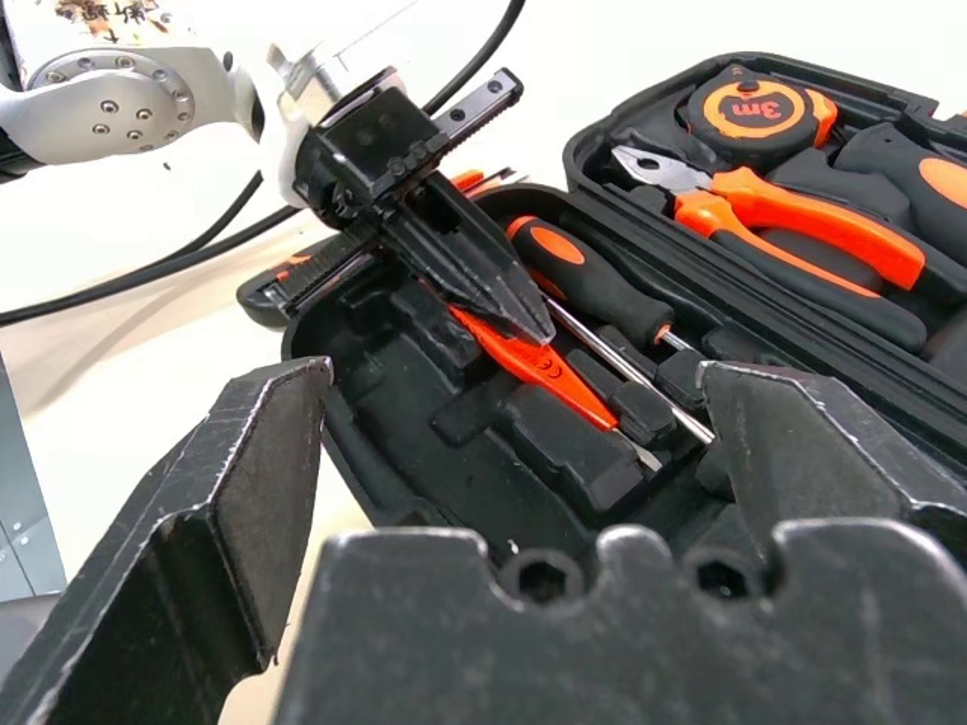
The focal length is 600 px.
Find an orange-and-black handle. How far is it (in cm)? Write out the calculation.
Position in the image: (571, 271)
Edge pixels: (571, 304), (602, 258)
Apparent size = sqrt((602 - 571)**2 + (304 - 258)**2) = 55 px
Actual size ~ 2.2 cm
Depth = focal length * actual size / apparent size = 600 * 2.2 / 55 = 24.0 cm
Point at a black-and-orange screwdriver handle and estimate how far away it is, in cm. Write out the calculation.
Position in the image: (706, 212)
Edge pixels: (678, 195), (922, 346)
Apparent size = sqrt((922 - 678)**2 + (346 - 195)**2) = 287 px
Actual size ~ 10.5 cm
Depth = focal length * actual size / apparent size = 600 * 10.5 / 287 = 22.0 cm
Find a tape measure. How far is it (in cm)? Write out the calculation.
Position in the image: (757, 120)
Edge pixels: (689, 99), (821, 143)
Apparent size = sqrt((821 - 689)**2 + (143 - 99)**2) = 139 px
Actual size ~ 6.4 cm
Depth = focal length * actual size / apparent size = 600 * 6.4 / 139 = 27.6 cm
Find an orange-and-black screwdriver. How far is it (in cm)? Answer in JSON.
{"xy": [532, 363], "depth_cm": 21.3}
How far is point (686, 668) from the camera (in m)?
0.039
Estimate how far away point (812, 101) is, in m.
0.273
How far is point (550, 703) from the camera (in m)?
0.037
